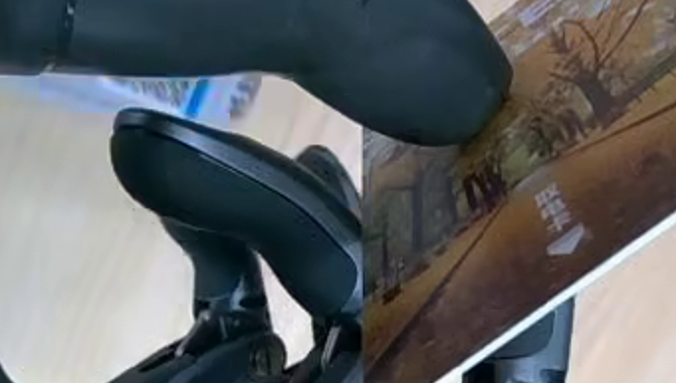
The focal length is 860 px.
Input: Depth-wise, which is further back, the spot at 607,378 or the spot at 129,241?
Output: spot at 607,378
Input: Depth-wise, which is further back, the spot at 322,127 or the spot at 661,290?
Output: spot at 661,290
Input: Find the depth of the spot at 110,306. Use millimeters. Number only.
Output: 287
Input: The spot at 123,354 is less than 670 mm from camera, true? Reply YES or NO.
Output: YES
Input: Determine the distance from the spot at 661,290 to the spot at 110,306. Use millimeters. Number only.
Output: 201
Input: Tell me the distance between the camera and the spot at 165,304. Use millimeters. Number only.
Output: 289
